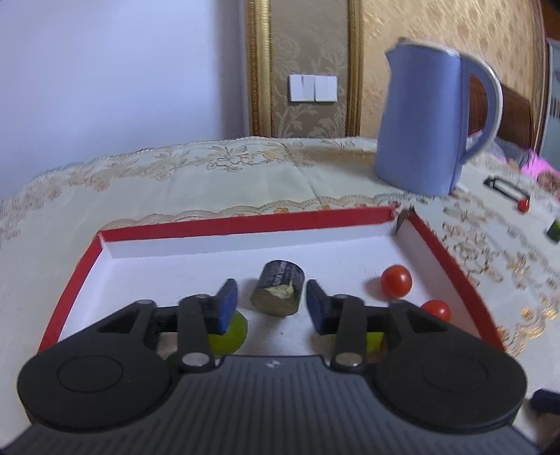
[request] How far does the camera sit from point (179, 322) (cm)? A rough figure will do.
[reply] approx. 8 cm
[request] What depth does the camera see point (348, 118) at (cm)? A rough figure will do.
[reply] approx. 85 cm
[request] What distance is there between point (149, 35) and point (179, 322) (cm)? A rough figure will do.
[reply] approx. 87 cm
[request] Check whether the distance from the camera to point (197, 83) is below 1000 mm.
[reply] yes
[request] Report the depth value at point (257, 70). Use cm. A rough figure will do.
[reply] approx. 67 cm
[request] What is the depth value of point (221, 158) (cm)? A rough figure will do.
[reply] approx. 46 cm
